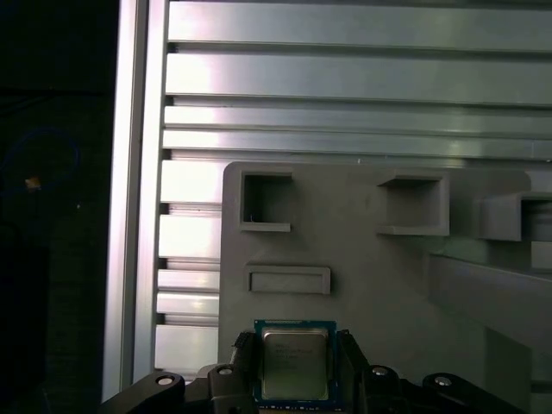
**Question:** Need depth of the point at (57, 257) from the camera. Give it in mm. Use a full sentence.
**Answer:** From the lens, the point at (57, 257) is about 1098 millimetres away.

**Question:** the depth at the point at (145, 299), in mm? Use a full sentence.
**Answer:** The point at (145, 299) has a depth from the camera of 247 millimetres.

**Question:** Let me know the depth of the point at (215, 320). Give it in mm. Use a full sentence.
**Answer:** From where the picture was taken, the point at (215, 320) is about 245 millimetres away.

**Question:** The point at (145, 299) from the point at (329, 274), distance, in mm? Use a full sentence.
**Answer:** From the point at (145, 299) to the point at (329, 274) it is 134 millimetres.

